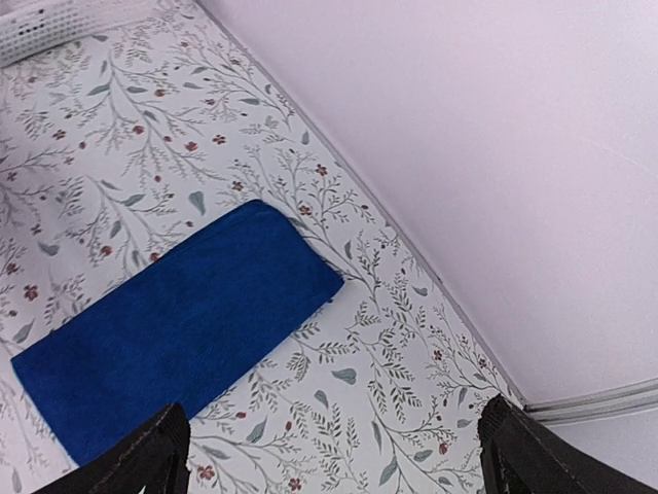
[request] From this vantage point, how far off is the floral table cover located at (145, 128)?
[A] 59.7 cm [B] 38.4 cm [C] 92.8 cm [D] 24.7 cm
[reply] B
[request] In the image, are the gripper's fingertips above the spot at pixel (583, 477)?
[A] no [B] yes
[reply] B
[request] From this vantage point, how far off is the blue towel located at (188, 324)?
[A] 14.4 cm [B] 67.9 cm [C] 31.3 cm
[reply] C
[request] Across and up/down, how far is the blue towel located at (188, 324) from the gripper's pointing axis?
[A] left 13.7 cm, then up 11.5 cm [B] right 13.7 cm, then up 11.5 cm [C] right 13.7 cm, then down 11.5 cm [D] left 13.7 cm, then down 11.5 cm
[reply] D
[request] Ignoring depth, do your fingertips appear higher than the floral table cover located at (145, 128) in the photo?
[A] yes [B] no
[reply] B
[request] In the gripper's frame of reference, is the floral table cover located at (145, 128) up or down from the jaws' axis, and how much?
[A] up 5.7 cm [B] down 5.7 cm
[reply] A
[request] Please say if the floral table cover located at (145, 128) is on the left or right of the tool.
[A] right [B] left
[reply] B
